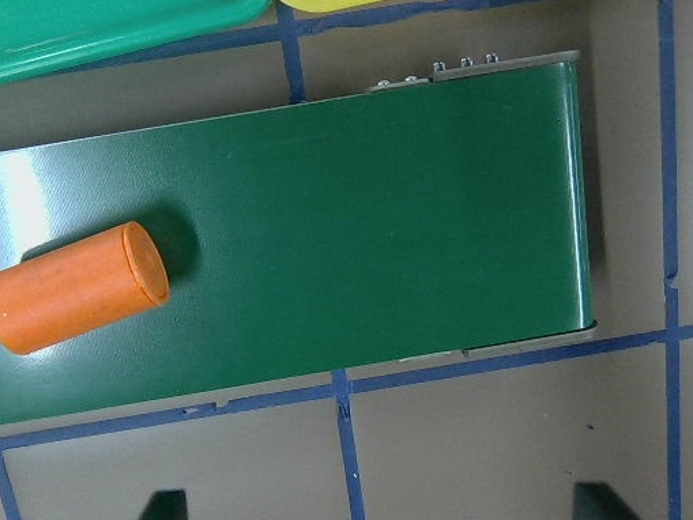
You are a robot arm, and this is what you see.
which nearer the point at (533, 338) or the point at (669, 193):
point at (533, 338)
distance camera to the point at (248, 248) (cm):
34.4
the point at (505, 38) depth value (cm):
39.7
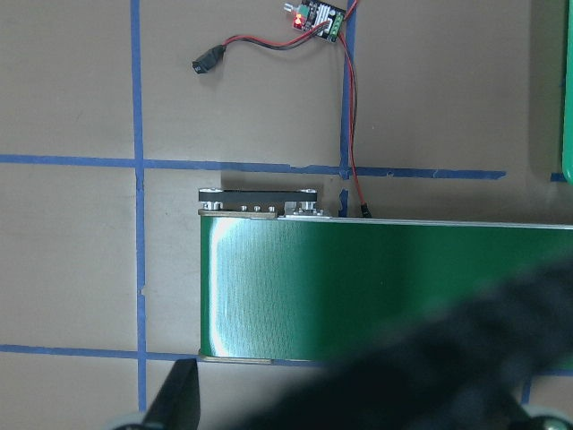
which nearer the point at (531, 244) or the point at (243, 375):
point at (531, 244)
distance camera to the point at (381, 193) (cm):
48.5
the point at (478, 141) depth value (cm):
47.3
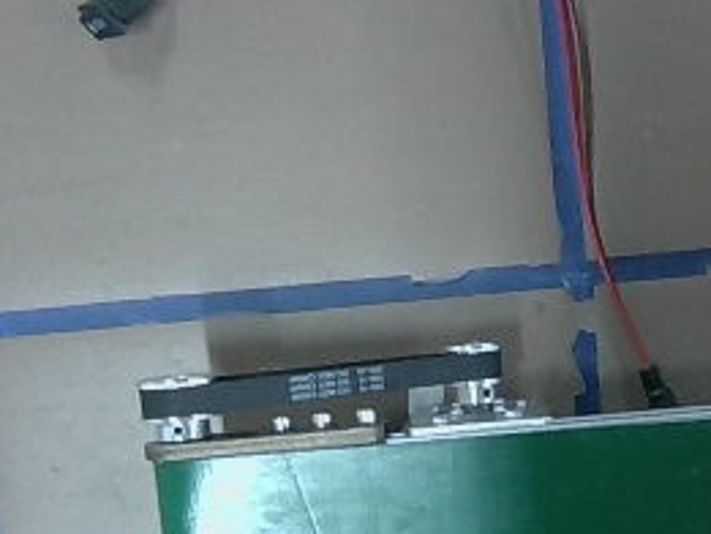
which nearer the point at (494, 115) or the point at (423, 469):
point at (423, 469)
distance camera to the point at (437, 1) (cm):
48.2
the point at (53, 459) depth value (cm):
50.0
